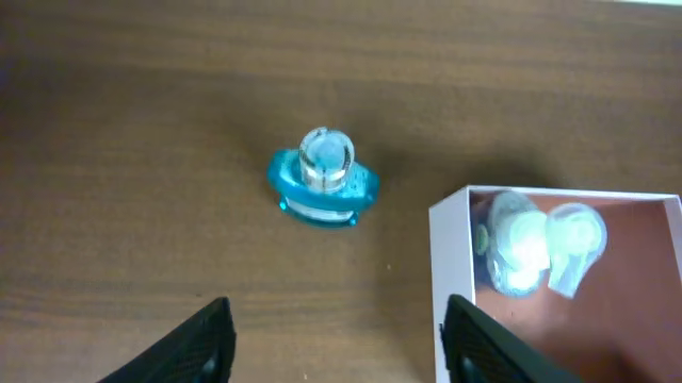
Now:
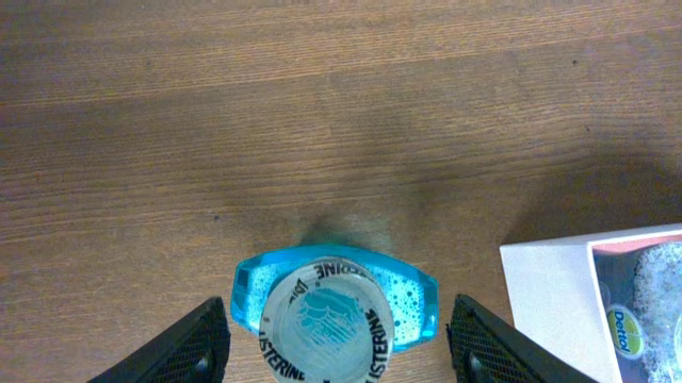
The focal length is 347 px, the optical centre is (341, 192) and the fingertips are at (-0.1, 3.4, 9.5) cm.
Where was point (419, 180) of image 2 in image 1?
[382, 158]
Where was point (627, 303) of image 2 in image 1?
[483, 222]
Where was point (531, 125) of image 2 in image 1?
[462, 136]
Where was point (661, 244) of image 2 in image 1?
[504, 190]
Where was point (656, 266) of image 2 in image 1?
[500, 201]
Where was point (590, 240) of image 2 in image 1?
[469, 186]
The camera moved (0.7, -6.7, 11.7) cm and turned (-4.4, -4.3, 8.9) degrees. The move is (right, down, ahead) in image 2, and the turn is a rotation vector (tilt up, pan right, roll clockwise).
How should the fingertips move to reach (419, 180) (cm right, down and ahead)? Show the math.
Same point in image 1: (382, 158)
Lens distortion: small
With the camera's turn undone = (382, 158) rotated by (4.4, 4.3, -8.9) degrees = (401, 122)
Disparity in y = 122 − 180 = -58 px
Pixels from centre = 122 − 192 = -70 px
Depth = (focal length × move down − pixels from centre × move ahead) / disparity = (347 × (-6.7) − (-70) × 11.7) / (-58) = (-2324.9 − (-819)) / (-58) = -1505.9 / (-58) = 26.0 cm
Right of the camera = (x − centre x) × depth / focal length = (419 − 341) × 26.0 / 347 = 5.8 cm
Down from the camera = (y − centre y) × depth / focal length = (180 − 192) × 26.0 / 347 = -0.9 cm
Offset = (right, down, depth) − fingertips = (5.8, -0.9, 26.0) − (-0.1, 3.4, 9.5) = (5.9, -4.3, 16.5) cm
Between the fingers? no
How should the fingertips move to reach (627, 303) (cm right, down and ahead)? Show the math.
Same point in image 1: (483, 222)
Lens distortion: small
With the camera's turn undone = (483, 222) rotated by (4.4, 4.3, -8.9) degrees = (515, 171)
Disparity in y = 171 − 303 = -132 px
Pixels from centre = 171 − 192 = -21 px
Depth = (focal length × move down − pixels from centre × move ahead) / disparity = (347 × (-6.7) − (-21) × 11.7) / (-132) = (-2324.9 − (-245.7)) / (-132) = -2079.2 / (-132) = 15.8 cm
Right of the camera ≈ 13.2 cm
Down from the camera ≈ 5.1 cm
Offset = (right, down, depth) − fingertips = (13.2, 5.1, 15.8) − (-0.1, 3.4, 9.5) = (13.3, 1.7, 6.3) cm
Between the fingers? no
